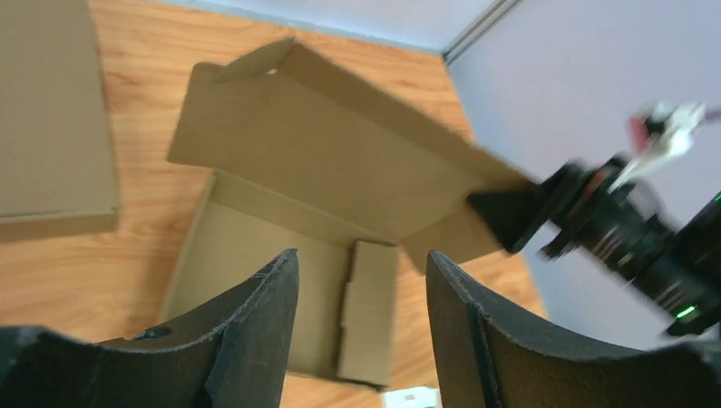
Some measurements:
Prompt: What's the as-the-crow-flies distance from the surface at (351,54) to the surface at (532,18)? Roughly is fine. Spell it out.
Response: Three hundred eighty-six millimetres.

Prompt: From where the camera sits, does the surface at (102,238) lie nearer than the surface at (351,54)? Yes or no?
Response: Yes.

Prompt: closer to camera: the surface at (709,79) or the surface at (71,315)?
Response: The surface at (71,315).

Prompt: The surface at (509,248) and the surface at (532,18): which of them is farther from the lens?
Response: The surface at (532,18).

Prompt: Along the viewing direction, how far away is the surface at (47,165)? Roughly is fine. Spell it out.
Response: Three hundred forty-eight millimetres.

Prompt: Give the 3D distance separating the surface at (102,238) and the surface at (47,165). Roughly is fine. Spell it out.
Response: Ninety-two millimetres.

